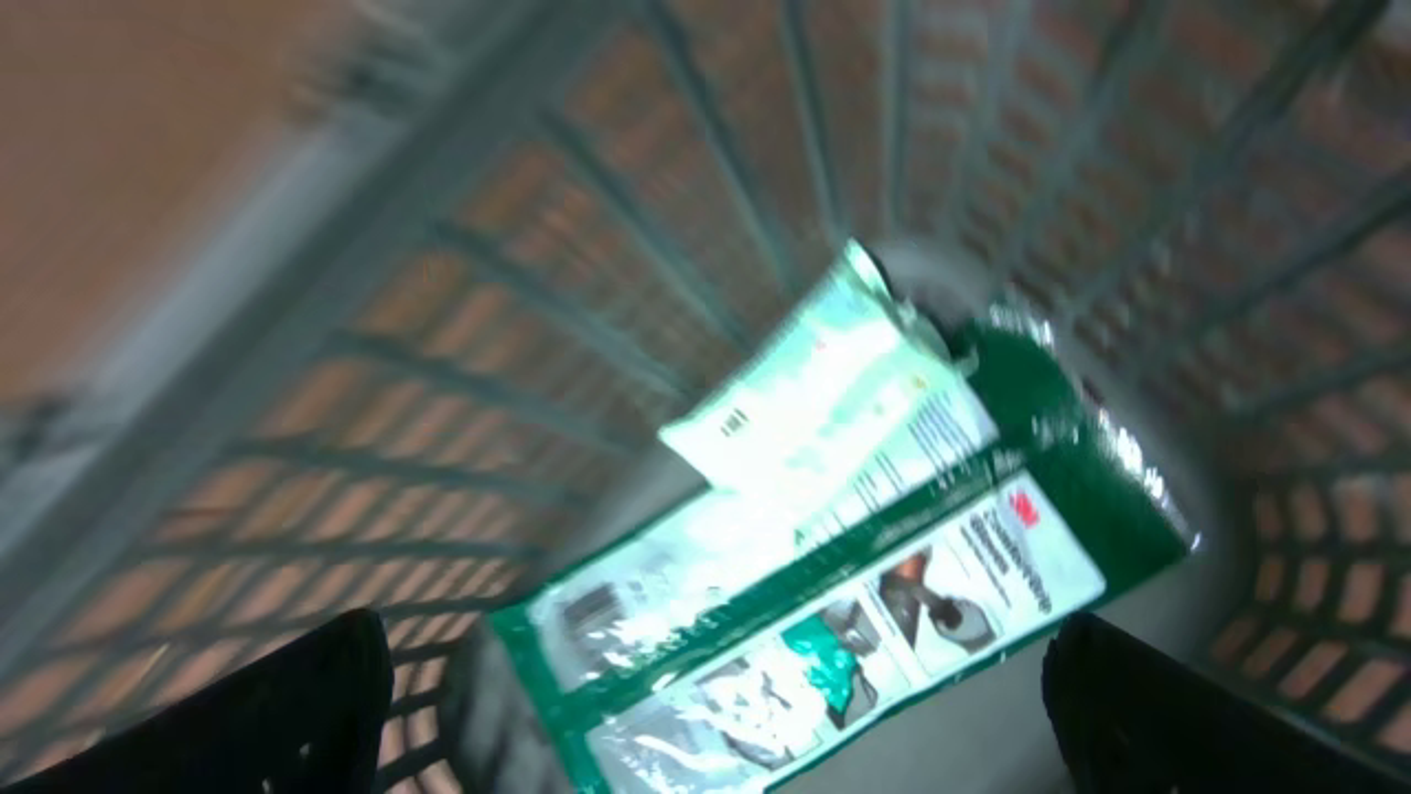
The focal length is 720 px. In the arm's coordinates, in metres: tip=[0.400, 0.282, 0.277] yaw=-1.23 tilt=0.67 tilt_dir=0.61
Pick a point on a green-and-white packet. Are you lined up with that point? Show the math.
Green-and-white packet: at (834, 523)
Where the gripper would land if lowered straight down: (816, 565)
Error right in the picture ≈ 0.009 m
Error up in the picture ≈ 0.019 m
Picture right, in the arm's axes = (cos(yaw), sin(yaw)) = (cos(-1.23), sin(-1.23)) = (0.334, -0.942)
Picture up, in the arm's axes = (-sin(yaw), cos(yaw)) = (0.942, 0.334)
Move = error right × picture right + error up × picture up = 0.009 × (0.334, -0.942) + 0.019 × (0.942, 0.334) = (0.021, -0.002) m
Target = tip + move = (0.400, 0.282) + (0.021, -0.002) = (0.421, 0.280) m
Distance to move = √(0.021² + (-0.002)²) = 0.021 m
Lined up (within 0.02 m)? 0.021 ≥ 0.02, so no
